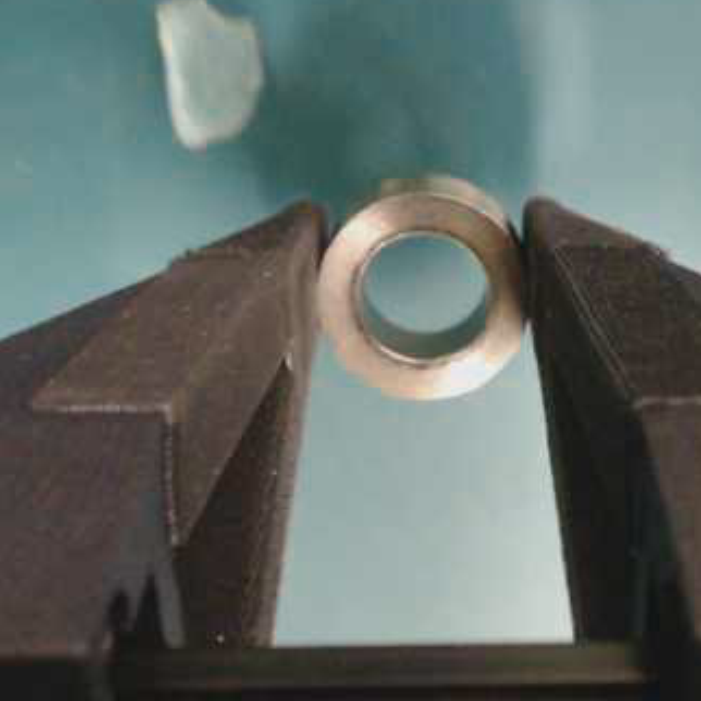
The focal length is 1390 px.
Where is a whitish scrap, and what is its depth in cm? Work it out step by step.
Location: (207, 66)
Edge pixels: (164, 75), (261, 61)
Size in the image = √((261 - 164)² + (75 - 61)²) = 98 px
Physical size ≈ 1.2 cm
Distance from the camera = focal length · physical size / size in the image = 1390 · 1.2 / 98 = 17.0 cm
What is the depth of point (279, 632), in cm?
19.5
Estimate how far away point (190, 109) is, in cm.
17.6
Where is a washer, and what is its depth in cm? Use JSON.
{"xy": [427, 375], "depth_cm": 16.3}
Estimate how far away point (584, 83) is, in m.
0.177
